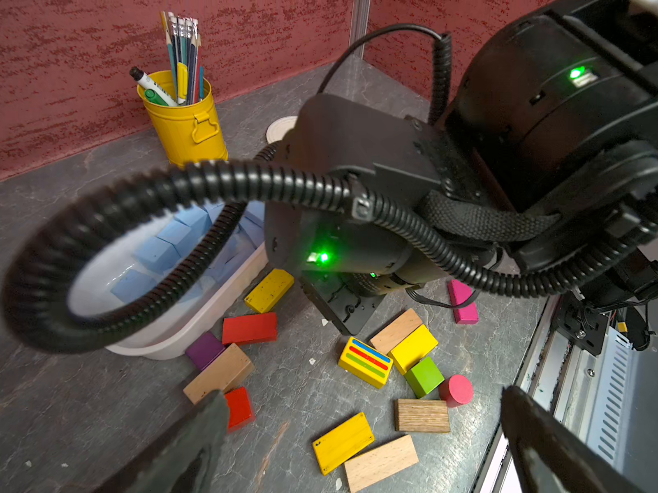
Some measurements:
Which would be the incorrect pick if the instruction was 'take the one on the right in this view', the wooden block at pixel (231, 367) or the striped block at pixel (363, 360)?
The wooden block.
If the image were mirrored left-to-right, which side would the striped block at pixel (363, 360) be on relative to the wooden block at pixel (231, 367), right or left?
Left.
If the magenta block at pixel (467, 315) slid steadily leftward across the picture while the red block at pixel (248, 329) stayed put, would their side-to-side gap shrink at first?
Yes.
